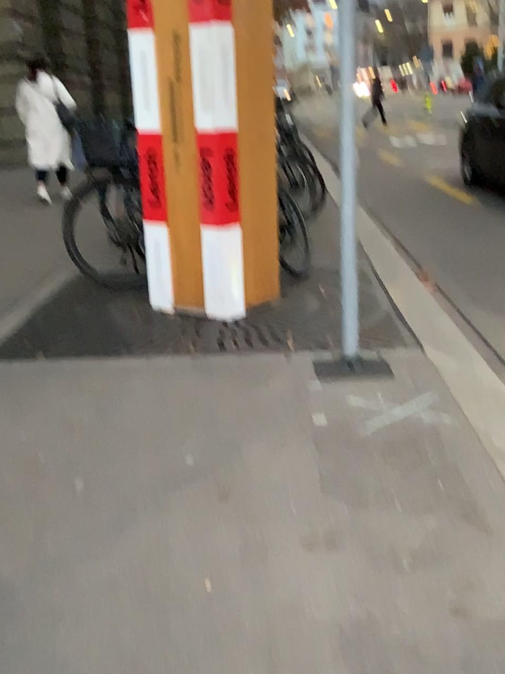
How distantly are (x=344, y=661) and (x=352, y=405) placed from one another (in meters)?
1.60

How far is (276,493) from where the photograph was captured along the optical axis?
8.52ft

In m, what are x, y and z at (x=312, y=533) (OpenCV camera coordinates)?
(0.17, 0.55, 2.35)

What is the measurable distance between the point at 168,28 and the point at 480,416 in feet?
8.47

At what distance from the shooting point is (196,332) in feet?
14.7

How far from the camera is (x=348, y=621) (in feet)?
6.37

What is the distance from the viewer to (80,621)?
6.50ft

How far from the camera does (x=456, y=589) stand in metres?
2.05

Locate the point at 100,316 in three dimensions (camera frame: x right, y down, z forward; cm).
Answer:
(-86, -11, 484)

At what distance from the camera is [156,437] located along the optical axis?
3.07 meters

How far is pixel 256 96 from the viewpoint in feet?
15.2

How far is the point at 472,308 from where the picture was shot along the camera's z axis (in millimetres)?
4853

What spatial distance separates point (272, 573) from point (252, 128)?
10.0 ft

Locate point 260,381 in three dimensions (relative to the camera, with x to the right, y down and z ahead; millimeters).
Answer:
(35, 190, 3661)

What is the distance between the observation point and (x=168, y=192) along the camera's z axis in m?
4.65
